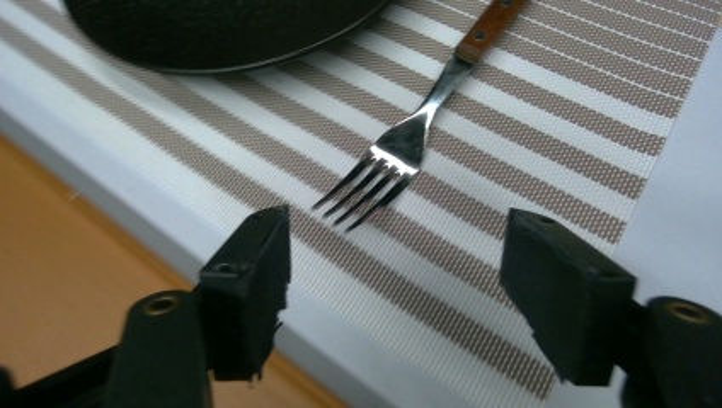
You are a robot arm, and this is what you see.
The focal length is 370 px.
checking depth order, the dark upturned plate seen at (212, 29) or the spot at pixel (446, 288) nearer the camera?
spot at pixel (446, 288)
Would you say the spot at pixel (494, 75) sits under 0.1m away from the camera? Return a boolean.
false
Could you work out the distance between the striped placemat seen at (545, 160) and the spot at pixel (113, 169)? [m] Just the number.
0.206
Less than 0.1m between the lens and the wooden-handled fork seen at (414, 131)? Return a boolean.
false
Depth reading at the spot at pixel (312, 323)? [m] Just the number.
0.149
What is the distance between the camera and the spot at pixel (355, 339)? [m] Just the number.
0.145
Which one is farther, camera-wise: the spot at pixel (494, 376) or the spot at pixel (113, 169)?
spot at pixel (113, 169)
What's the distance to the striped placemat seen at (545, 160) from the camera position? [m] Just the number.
0.165
